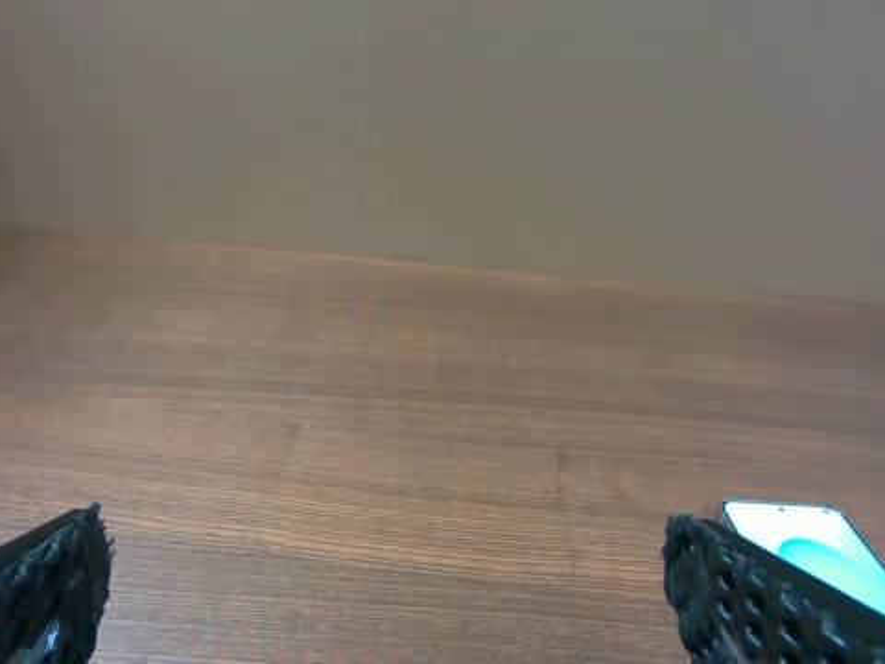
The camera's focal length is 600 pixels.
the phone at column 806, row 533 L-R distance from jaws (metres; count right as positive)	0.22
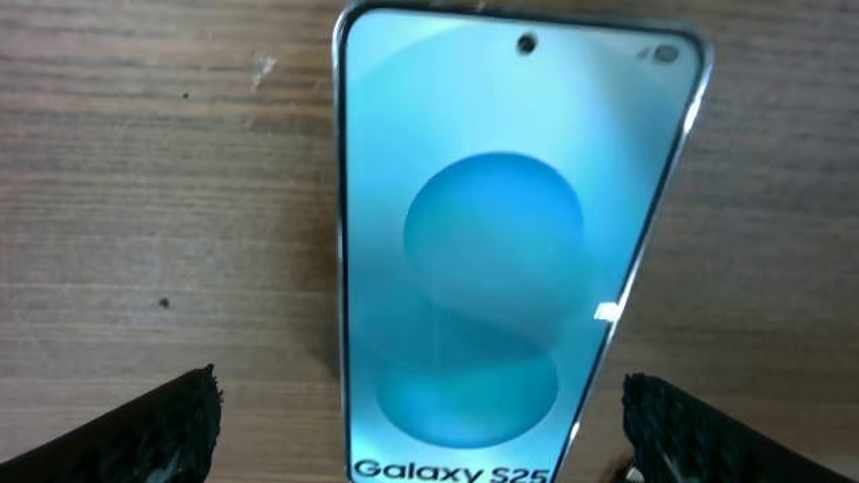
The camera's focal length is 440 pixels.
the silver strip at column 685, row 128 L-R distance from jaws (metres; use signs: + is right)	0.05
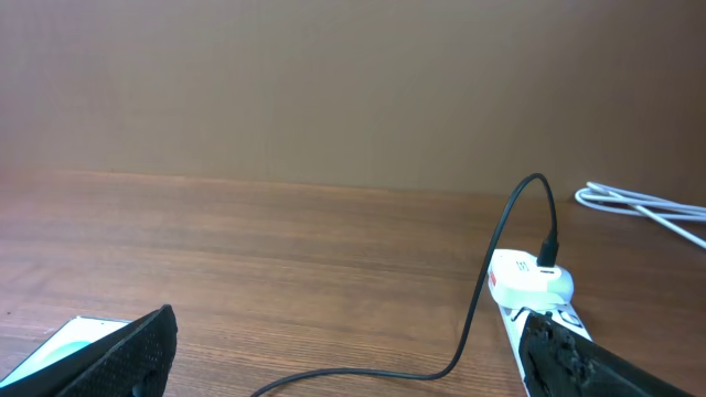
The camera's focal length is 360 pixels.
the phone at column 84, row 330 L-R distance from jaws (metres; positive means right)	-0.24
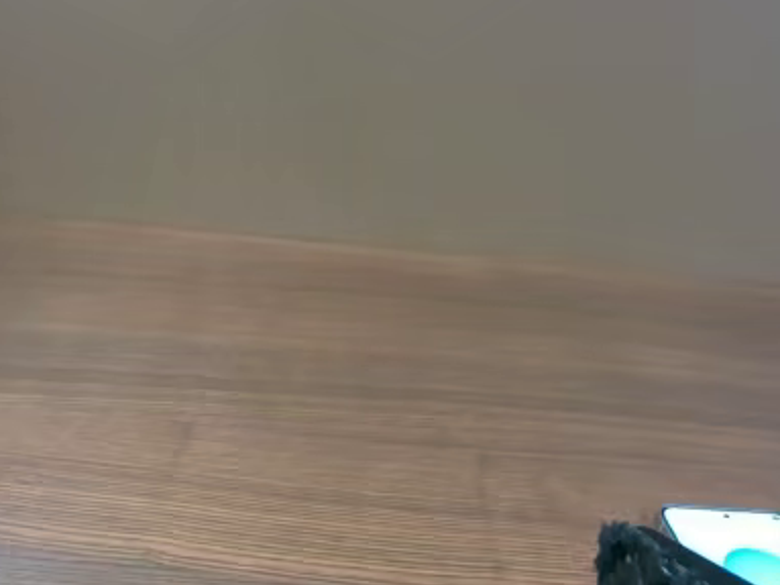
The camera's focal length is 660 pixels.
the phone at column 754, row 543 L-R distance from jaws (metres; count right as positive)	0.22
